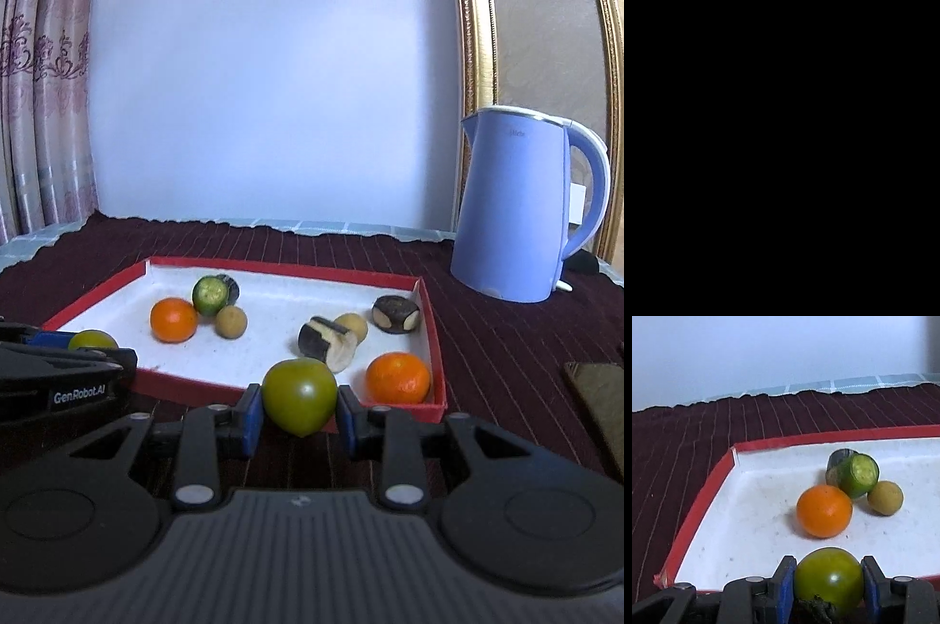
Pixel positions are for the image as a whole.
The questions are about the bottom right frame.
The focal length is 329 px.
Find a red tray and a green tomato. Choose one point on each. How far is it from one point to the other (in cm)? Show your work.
Red tray: pixel (699, 509), depth: about 25.8 cm
Green tomato: pixel (828, 581), depth: about 13.0 cm
Gap across the image: about 10.9 cm
Depth gap = 25.8 - 13.0 = 12.8 cm
Distance = sqrt(gap across the image^2 + depth gap^2) = sqrt(10.9^2 + 12.8^2) = 16.8 cm
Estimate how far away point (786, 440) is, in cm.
33.7
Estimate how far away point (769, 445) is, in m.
0.34
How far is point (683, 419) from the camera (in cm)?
53.6
